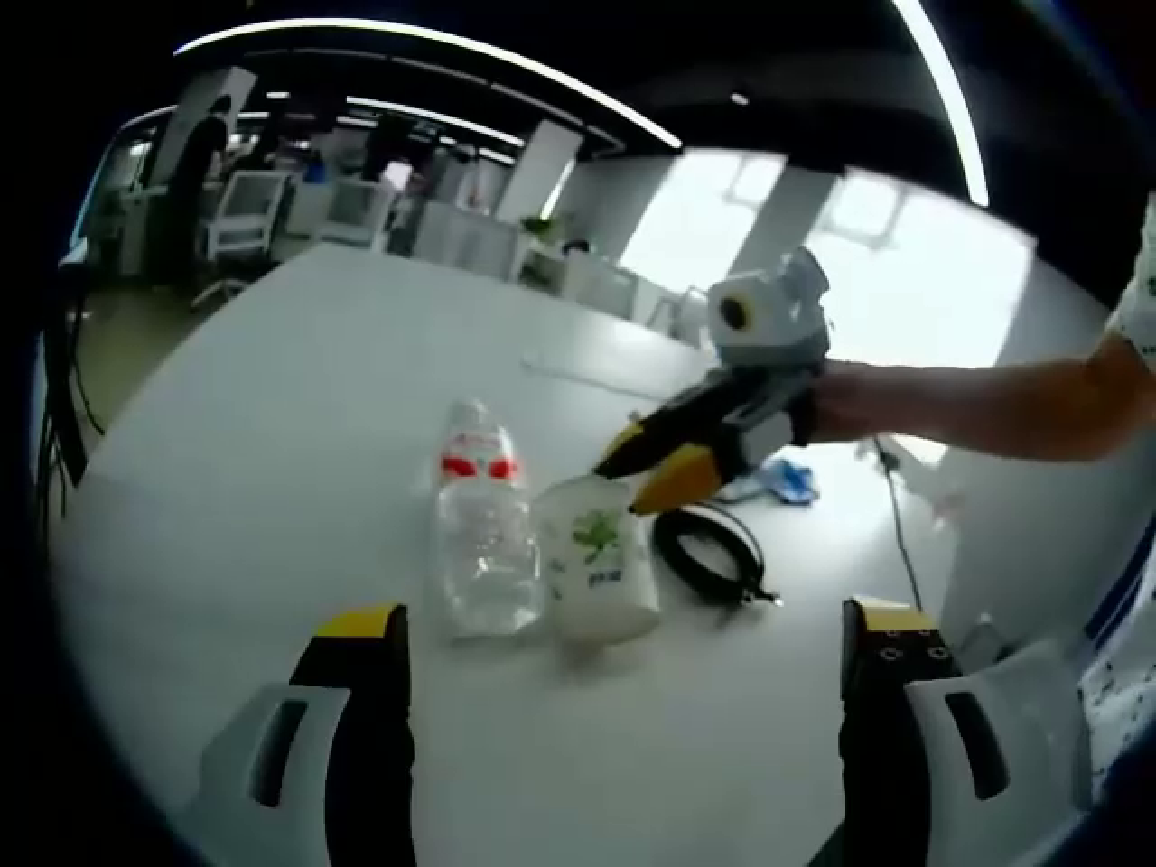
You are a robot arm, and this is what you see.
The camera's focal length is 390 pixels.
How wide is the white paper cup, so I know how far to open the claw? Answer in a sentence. Edge to edge, the white paper cup spans 55 mm.
